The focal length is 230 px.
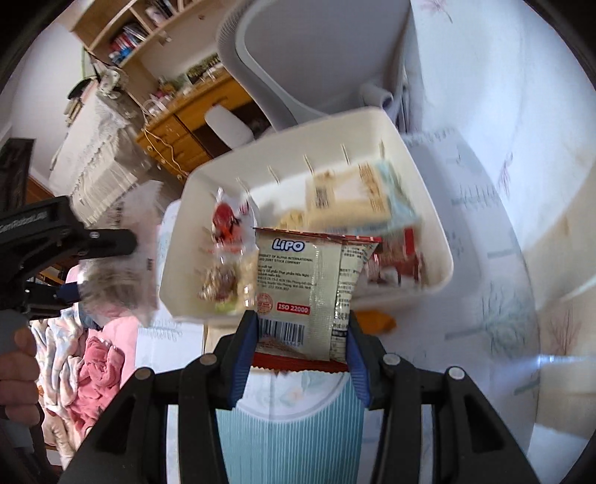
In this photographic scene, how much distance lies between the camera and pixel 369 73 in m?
0.41

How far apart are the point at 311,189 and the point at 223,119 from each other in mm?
412

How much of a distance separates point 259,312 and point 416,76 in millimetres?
641

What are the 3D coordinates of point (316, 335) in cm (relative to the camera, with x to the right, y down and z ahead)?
(0.8, 4.0, 11.0)

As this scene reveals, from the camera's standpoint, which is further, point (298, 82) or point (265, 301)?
point (298, 82)

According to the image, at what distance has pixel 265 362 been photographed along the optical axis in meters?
0.11

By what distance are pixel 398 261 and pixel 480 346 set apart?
138 millimetres

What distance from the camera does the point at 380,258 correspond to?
0.772ft

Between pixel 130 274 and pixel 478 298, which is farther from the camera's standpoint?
pixel 478 298

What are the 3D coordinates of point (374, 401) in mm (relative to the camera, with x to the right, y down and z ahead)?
(25, 48, 61)

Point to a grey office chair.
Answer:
(317, 56)

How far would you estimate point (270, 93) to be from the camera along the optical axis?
324 millimetres

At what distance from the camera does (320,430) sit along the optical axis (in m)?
0.20

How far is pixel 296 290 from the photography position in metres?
0.12

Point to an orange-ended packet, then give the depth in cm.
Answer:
(376,320), 18.2 cm

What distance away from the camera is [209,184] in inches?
14.38

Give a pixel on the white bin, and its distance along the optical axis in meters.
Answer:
(436, 238), 0.182 meters

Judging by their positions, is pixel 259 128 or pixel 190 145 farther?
pixel 259 128

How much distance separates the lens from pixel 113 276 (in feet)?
0.37

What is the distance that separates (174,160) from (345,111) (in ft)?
3.68
